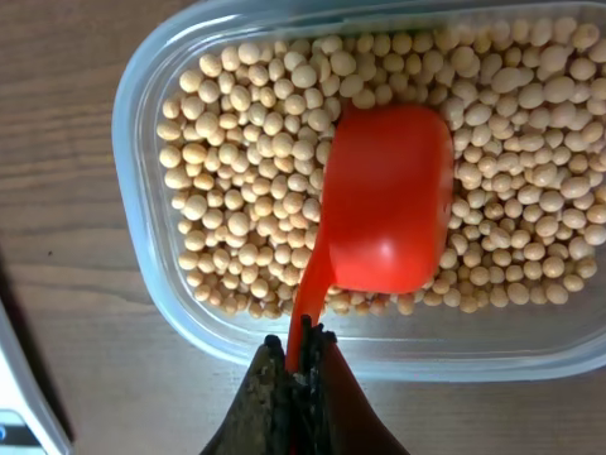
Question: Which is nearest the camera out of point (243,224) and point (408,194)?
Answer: Point (408,194)

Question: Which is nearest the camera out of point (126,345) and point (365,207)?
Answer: Point (365,207)

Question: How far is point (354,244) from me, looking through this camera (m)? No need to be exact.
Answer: Around 0.11 m

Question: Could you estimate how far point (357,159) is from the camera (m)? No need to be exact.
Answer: Around 0.12 m

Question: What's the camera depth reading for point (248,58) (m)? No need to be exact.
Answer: Around 0.12 m

